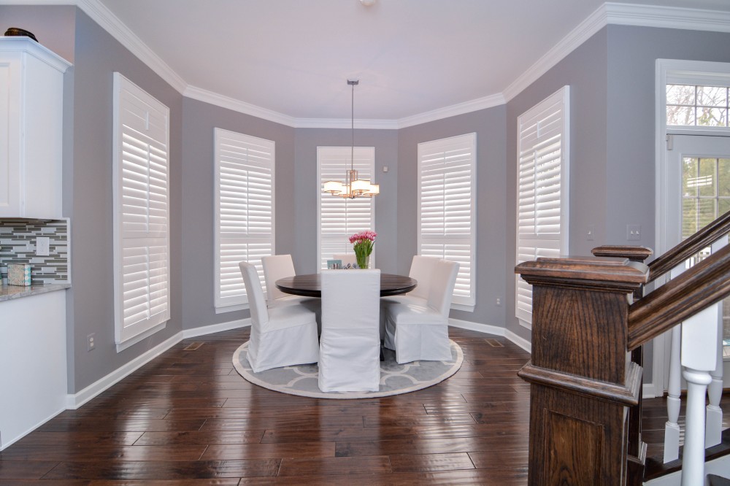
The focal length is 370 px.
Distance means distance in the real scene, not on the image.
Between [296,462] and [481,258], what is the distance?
331cm

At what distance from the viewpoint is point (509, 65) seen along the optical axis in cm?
363

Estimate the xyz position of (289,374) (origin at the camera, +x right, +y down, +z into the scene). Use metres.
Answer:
(-0.63, 1.11, 3.12)

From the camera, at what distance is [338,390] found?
9.12 ft

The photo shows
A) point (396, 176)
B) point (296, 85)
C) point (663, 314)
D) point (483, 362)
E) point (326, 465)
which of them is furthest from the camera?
point (396, 176)

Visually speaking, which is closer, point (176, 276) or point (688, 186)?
point (688, 186)

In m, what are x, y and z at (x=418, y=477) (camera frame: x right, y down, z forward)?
(0.26, 1.16, 1.83)

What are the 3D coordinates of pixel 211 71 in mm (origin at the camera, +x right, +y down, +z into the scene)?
(-1557, -1734, 3760)

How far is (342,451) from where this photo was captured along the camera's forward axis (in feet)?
6.70

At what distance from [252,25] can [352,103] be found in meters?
1.81

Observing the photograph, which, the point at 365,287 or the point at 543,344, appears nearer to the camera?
the point at 543,344

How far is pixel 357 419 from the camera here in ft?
7.82

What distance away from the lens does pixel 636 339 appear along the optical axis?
59cm

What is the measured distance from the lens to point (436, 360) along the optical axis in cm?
342

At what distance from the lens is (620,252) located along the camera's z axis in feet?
4.15

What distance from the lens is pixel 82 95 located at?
2633 millimetres

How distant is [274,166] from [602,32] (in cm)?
373

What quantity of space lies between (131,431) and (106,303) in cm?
113

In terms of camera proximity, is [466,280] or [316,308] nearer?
[316,308]

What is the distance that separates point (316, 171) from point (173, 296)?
2435 mm

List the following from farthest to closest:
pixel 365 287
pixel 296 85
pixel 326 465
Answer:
pixel 296 85, pixel 365 287, pixel 326 465

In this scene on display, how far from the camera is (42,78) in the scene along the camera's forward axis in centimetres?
236

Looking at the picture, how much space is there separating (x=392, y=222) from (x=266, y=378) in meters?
2.88
